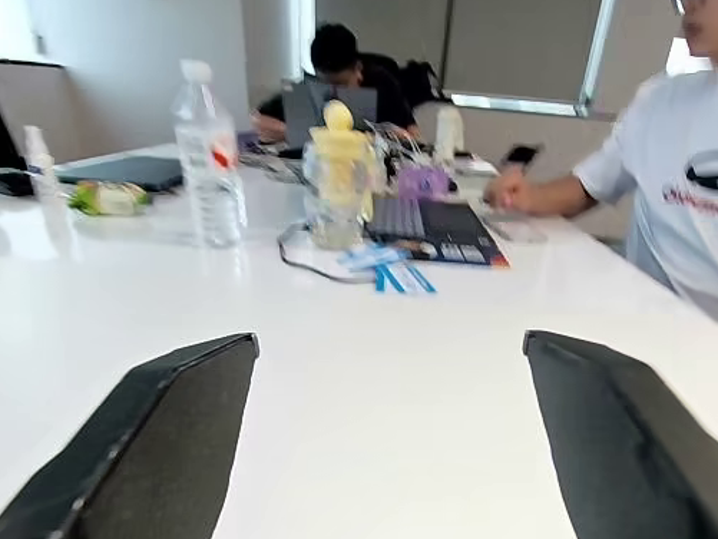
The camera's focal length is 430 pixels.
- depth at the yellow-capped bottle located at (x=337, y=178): 65.9 cm.
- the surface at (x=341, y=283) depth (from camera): 58.5 cm.
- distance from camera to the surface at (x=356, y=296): 54.9 cm.
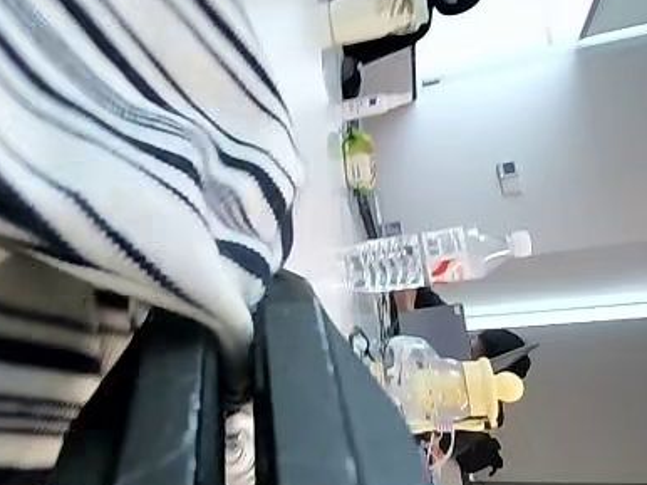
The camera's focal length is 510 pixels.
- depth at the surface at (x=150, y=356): 6.4 cm.
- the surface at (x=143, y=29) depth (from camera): 11.4 cm.
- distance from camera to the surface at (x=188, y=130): 11.1 cm.
